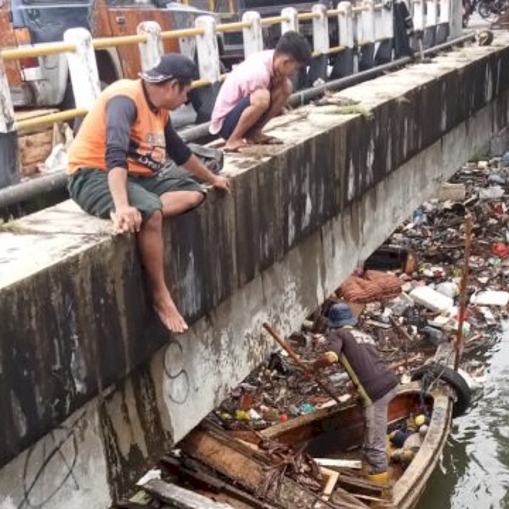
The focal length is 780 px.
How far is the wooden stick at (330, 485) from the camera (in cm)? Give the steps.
Opposite edges: (324, 467), (325, 500)
True size ≈ 26.5 cm
Apparent size = √((325 − 324)² + (500 − 467)²) = 33 px
Distance from the camera = focal length × true size ÷ apparent size = 780 × 26.5 ÷ 33 = 626.4 cm
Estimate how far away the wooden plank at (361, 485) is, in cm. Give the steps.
Opposite edges: (339, 482), (388, 488)
True size ≈ 42.6 cm
Apparent size = √((388 − 339)² + (488 − 482)²) = 49 px
Distance from the camera = focal length × true size ÷ apparent size = 780 × 42.6 ÷ 49 = 678.1 cm
